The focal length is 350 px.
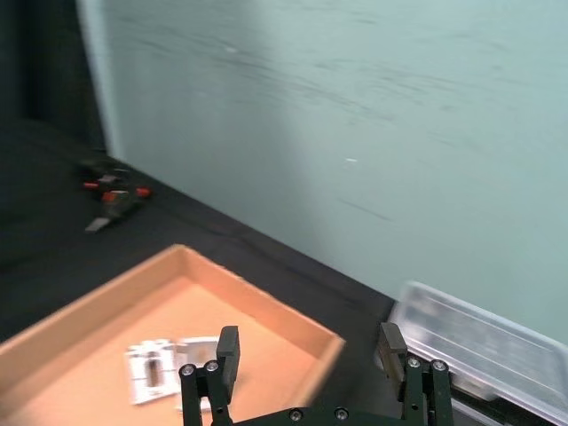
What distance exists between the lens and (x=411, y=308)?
1.122ft

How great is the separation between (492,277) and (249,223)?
545 millimetres

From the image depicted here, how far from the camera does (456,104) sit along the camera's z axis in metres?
0.539

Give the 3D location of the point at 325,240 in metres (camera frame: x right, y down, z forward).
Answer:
(0.094, 0.059, 0.783)

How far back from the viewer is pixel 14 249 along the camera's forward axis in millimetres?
395

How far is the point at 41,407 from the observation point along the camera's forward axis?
0.259m

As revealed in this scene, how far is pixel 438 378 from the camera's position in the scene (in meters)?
0.127

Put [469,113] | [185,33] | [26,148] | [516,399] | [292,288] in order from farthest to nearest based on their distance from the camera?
1. [185,33]
2. [26,148]
3. [469,113]
4. [292,288]
5. [516,399]

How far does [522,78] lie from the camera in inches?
18.98

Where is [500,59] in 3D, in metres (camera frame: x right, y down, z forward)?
(0.306, -0.217, 0.488)

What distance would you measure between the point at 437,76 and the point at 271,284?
410 mm

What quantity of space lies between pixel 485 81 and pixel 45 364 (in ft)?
2.054

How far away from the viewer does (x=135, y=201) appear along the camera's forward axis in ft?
1.605

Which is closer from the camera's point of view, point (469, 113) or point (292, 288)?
point (292, 288)

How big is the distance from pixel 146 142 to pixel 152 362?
85.8cm

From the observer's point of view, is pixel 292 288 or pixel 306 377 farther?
pixel 292 288

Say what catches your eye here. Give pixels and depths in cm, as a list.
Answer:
- box (266, 318): 35.1 cm
- angle iron (155, 368): 28.4 cm

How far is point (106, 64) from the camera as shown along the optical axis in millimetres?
968
